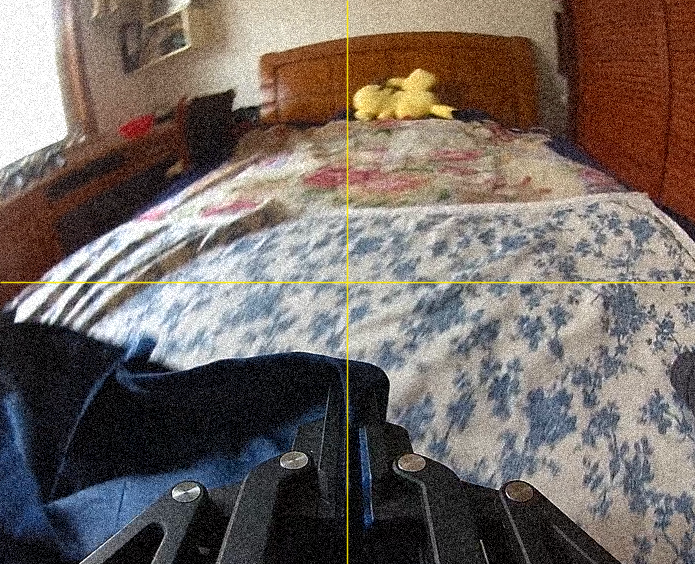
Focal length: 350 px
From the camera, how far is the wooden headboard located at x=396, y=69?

1.50 metres

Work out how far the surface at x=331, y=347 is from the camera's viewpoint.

0.35 metres

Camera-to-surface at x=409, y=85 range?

1.42 metres

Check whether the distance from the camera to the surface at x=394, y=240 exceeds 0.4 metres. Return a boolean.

true

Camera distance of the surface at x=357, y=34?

1.51 metres

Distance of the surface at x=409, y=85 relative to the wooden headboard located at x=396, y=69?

0.17 metres

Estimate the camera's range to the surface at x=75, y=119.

1.36 metres

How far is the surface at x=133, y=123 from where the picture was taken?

1.56 metres

